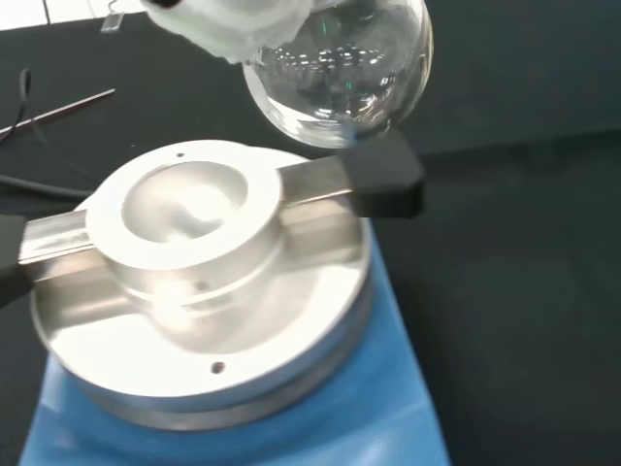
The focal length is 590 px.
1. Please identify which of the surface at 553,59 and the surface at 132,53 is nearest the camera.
The surface at 553,59
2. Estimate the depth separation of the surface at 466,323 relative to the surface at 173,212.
0.074 m
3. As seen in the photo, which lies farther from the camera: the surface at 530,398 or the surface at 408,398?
The surface at 530,398
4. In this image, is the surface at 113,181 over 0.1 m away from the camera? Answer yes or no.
Yes
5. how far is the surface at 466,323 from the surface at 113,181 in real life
0.197 m
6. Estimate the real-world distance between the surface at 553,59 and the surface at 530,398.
0.338 m
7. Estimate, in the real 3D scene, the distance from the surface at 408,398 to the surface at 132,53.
0.489 m
